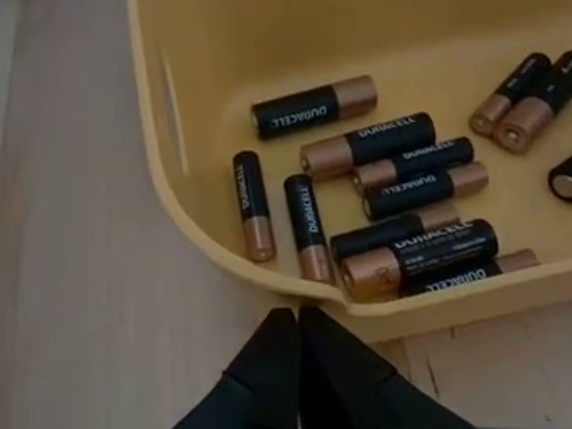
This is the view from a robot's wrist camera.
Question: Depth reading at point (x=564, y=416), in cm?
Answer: about 15.8 centimetres

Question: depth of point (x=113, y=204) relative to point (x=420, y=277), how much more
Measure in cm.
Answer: about 3.1 centimetres

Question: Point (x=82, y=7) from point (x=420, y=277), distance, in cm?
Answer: about 22.0 centimetres

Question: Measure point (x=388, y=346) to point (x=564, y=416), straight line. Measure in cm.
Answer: about 5.3 centimetres

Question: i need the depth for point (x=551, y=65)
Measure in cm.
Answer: about 21.7 centimetres

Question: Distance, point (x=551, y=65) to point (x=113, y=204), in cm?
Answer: about 18.0 centimetres

